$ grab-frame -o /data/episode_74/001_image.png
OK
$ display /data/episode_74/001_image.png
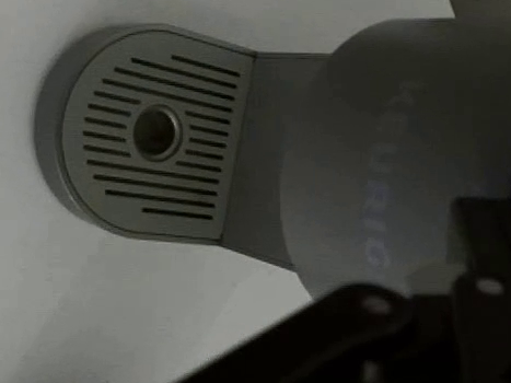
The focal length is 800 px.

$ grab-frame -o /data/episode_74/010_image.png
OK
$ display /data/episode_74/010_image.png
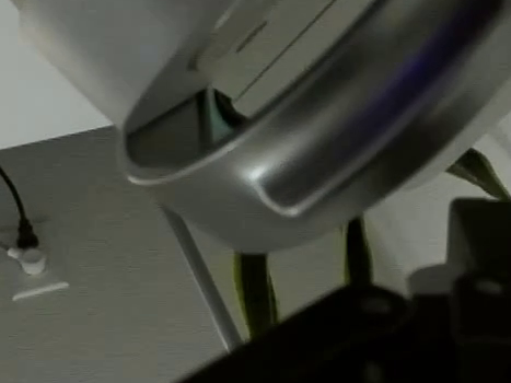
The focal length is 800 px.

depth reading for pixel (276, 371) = 0.105 metres
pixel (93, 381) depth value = 1.036 metres
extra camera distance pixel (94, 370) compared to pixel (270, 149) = 0.889 metres
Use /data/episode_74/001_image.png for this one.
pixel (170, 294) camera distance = 0.480 metres
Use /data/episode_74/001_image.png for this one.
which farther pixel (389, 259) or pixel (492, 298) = pixel (389, 259)
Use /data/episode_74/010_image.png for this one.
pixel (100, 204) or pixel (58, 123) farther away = pixel (100, 204)
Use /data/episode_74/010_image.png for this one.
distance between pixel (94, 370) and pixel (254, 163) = 0.937 metres
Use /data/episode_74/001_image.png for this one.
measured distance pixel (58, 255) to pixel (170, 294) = 0.075 metres
